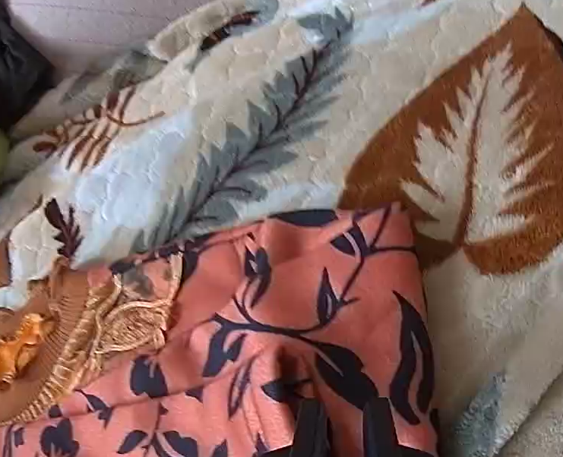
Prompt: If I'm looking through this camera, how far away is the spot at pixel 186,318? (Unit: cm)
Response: 20.7 cm

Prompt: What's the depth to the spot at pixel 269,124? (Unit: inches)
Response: 10.4 in

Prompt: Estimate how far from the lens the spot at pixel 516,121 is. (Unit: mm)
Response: 187 mm

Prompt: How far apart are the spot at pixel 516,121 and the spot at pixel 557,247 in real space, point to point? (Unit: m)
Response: 0.067 m

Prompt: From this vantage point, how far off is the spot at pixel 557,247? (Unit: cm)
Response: 14.9 cm

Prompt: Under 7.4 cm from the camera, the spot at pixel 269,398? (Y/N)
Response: N

